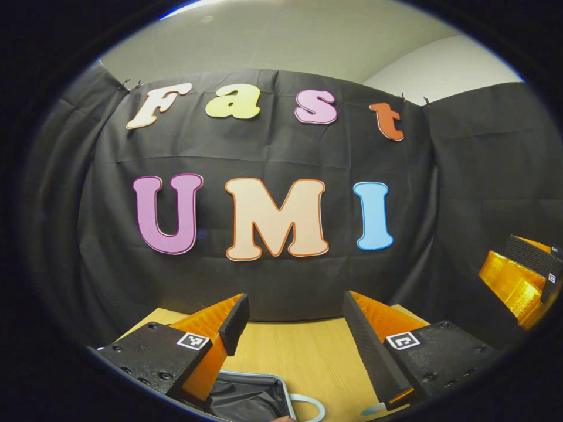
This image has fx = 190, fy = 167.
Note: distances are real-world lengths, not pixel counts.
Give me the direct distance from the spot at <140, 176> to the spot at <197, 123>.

Roughly 0.293 m in a straight line.

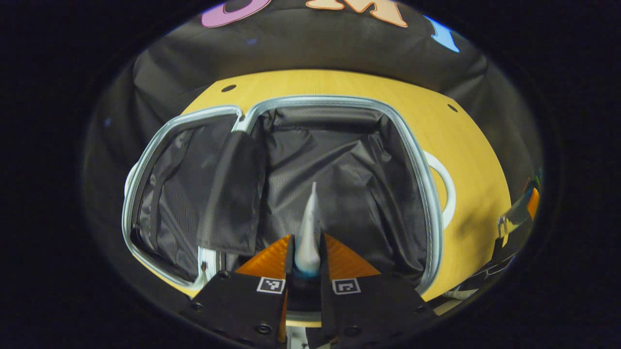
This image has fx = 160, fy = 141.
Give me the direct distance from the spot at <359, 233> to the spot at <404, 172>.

Roughly 0.104 m in a straight line.

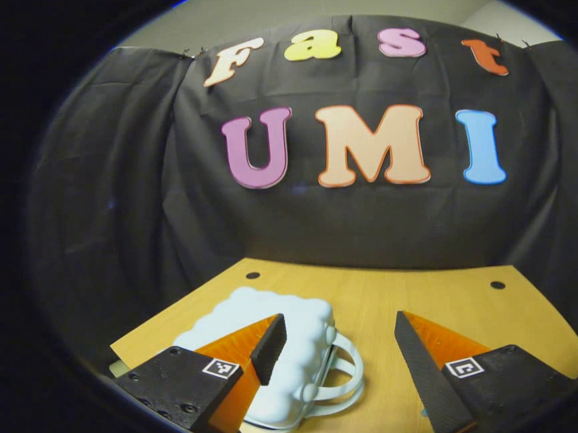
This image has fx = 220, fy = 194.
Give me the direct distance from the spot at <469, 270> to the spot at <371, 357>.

Roughly 0.528 m in a straight line.

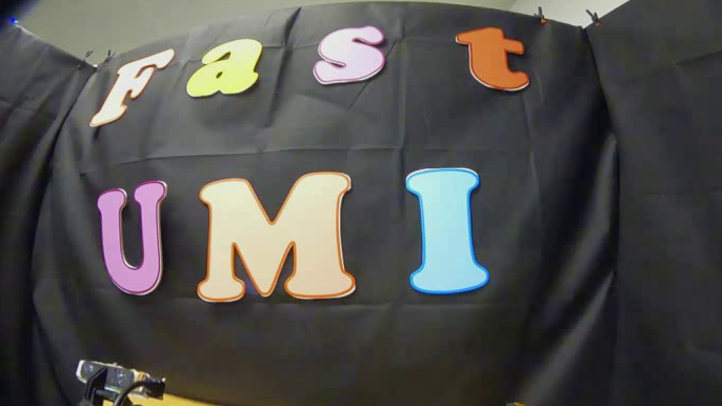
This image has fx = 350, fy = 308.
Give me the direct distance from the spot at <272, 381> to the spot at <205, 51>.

Roughly 1.180 m in a straight line.

